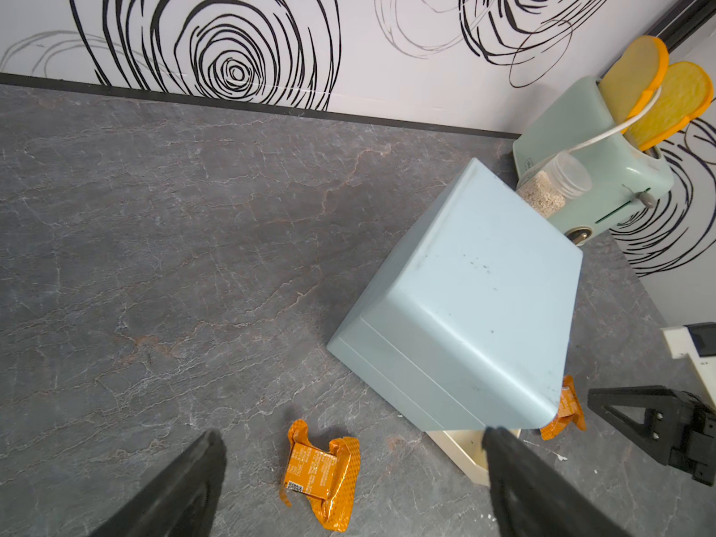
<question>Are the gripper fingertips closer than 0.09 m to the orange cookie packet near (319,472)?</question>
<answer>no</answer>
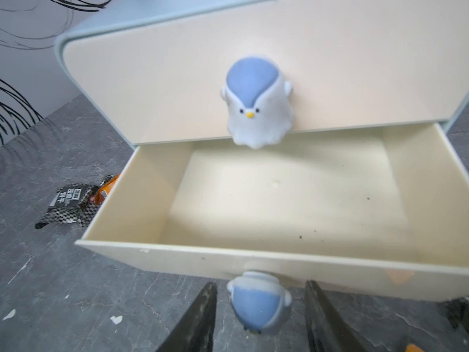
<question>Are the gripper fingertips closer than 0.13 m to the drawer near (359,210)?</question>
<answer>yes</answer>
